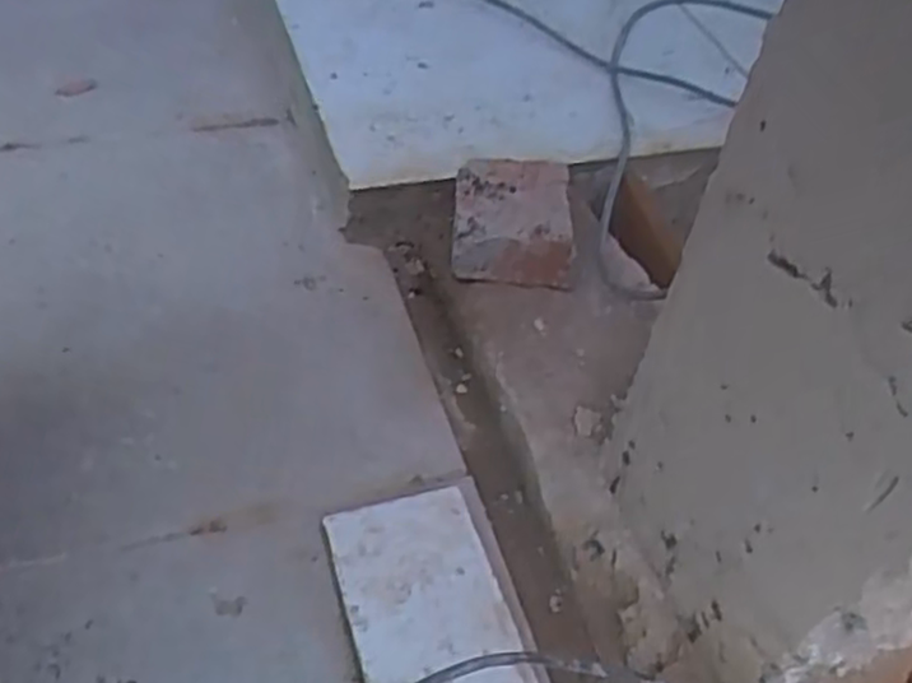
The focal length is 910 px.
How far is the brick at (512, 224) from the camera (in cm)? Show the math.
Edge pixels: (512, 160), (512, 283)
Physical size ~ 9.0 cm
Size in pixels = 283 - 160 = 123 px
Distance = focal length * physical size / size in pixels = 910 * 9.0 / 123 = 66.6 cm
